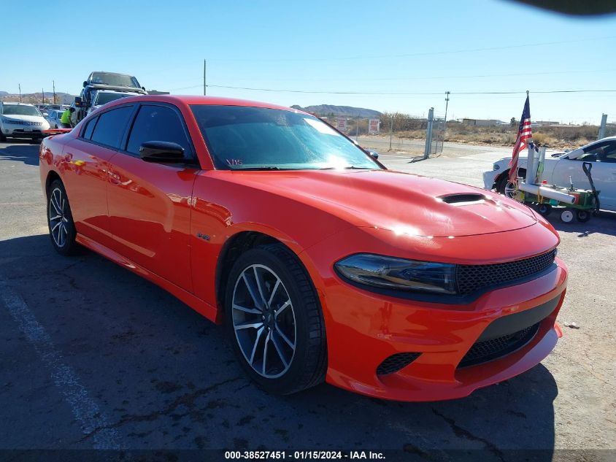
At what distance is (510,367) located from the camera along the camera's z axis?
2443 millimetres

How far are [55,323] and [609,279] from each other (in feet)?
17.5

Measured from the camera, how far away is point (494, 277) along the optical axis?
2.29 meters

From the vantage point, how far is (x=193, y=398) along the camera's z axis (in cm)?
261

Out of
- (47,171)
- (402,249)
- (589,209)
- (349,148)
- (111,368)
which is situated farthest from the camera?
(589,209)

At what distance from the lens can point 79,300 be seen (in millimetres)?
3908

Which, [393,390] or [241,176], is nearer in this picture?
[393,390]

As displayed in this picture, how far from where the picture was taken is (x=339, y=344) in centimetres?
227

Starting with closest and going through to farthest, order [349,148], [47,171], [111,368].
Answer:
[111,368], [349,148], [47,171]

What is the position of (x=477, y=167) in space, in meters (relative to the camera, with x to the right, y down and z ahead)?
(6.89, -2.58, 19.32)

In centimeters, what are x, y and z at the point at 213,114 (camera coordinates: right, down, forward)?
(-70, -87, 355)

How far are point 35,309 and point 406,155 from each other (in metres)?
24.3

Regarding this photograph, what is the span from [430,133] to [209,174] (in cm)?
2289

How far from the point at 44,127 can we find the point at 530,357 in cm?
2089

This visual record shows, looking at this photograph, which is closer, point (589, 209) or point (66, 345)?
point (66, 345)

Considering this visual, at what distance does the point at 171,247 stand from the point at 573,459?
260cm

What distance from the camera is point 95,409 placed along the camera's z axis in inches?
98.4

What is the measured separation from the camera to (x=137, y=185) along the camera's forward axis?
140 inches

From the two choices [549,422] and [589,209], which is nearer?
[549,422]

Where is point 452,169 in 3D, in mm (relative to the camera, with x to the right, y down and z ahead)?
(5457, -2310, 17933)

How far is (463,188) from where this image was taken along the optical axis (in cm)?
317

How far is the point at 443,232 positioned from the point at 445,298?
1.14ft

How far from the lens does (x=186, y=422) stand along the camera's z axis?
242 centimetres
